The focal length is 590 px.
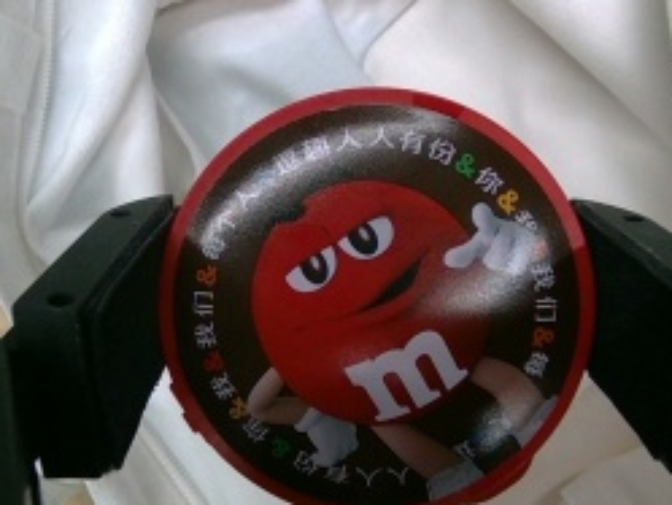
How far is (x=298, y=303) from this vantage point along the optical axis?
89 mm

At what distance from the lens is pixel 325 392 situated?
3.52 inches

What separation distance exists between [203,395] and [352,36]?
17.3 centimetres

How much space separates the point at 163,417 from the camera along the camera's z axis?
0.583 feet

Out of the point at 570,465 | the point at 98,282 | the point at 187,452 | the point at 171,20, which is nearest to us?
the point at 98,282

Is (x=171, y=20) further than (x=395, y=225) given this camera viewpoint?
Yes

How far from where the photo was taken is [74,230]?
188mm

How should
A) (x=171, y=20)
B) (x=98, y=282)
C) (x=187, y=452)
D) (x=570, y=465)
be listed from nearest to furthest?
(x=98, y=282) < (x=187, y=452) < (x=570, y=465) < (x=171, y=20)

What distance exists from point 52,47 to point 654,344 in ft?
0.59

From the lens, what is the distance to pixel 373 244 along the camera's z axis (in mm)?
88

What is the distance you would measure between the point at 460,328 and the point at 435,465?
2.1 centimetres

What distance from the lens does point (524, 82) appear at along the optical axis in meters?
0.21

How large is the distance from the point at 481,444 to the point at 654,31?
15.1 cm

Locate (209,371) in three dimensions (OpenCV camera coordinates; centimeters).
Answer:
(-1.9, 1.8, 9.0)

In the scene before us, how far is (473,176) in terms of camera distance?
0.09 m

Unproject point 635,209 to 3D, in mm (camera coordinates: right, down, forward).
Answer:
(104, -15, 203)

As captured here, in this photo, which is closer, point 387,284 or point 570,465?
point 387,284

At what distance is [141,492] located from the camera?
0.17m

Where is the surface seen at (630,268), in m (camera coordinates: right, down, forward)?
(0.043, 0.002, 0.086)

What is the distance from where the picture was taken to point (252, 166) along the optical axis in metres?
0.09

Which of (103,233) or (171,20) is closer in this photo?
(103,233)

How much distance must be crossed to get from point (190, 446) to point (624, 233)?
137 mm

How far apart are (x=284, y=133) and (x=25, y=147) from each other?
0.12 metres
